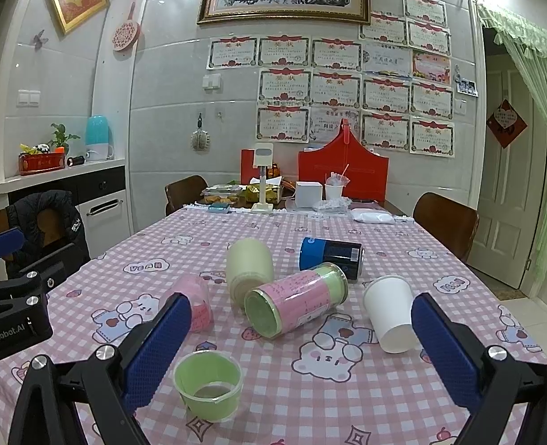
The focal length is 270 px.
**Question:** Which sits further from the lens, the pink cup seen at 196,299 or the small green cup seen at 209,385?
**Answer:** the pink cup

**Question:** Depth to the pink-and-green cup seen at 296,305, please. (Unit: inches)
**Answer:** 12.6 inches

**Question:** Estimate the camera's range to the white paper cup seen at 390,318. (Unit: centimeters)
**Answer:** 28.6 centimeters

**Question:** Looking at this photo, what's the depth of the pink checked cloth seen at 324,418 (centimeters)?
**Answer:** 20.8 centimeters

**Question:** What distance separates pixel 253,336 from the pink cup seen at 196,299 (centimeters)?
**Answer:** 8.7 centimeters

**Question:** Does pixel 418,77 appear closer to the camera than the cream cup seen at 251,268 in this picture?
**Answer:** no

